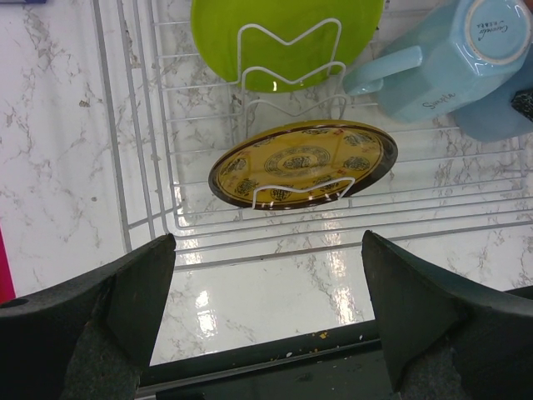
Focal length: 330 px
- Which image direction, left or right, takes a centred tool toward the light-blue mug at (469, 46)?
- Right.
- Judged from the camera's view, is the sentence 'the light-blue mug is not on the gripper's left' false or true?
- True.
